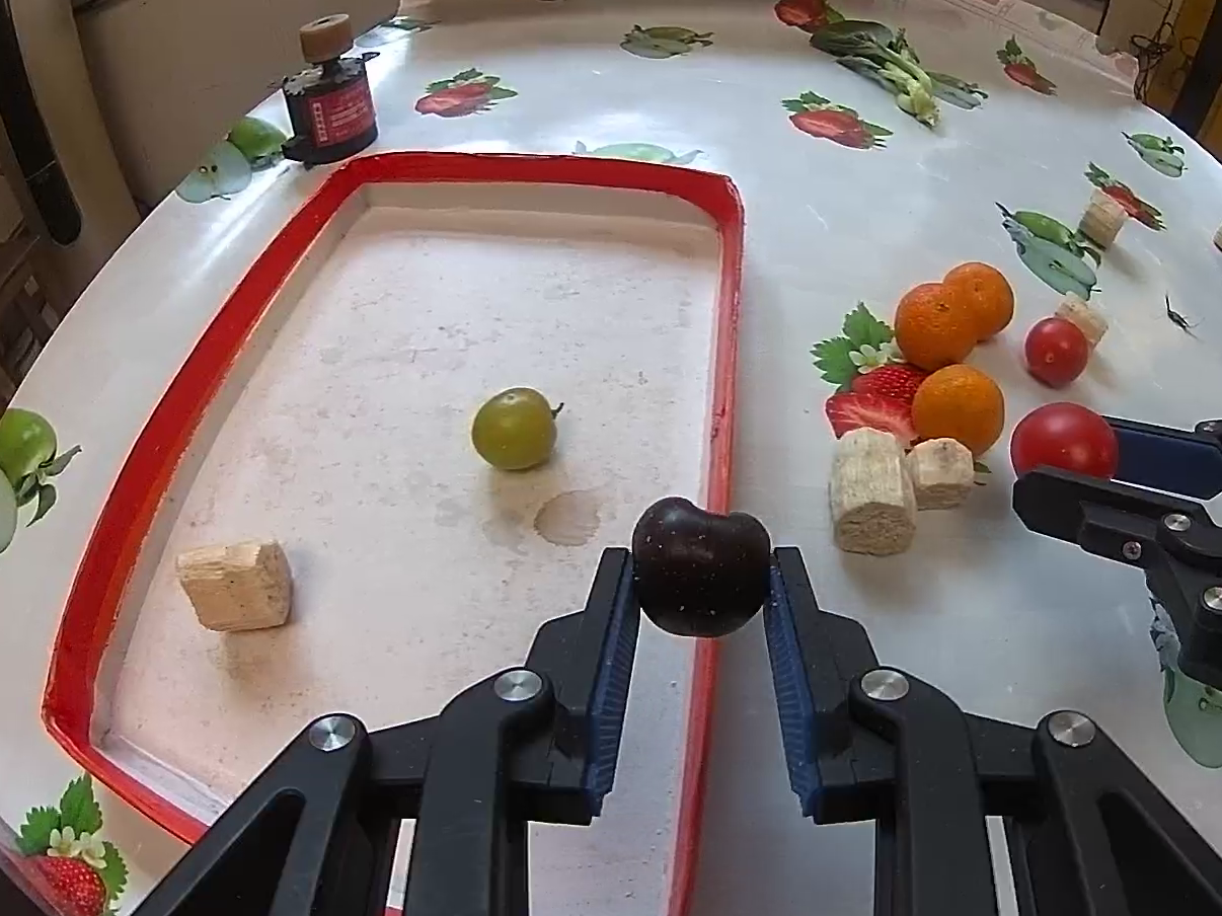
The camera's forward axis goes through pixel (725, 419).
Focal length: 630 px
<question>so where's the green grape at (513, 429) relative to the camera? x, y, z please, in millimeters, axes x right, y down, z forward.</question>
<answer>(-57, 7, 188)</answer>
<question>Estimate the camera-relative 3D coordinates of the cork lid. Units: millimeters. Axes: x right, y down, z forward.</question>
<answer>(-218, -217, 272)</answer>
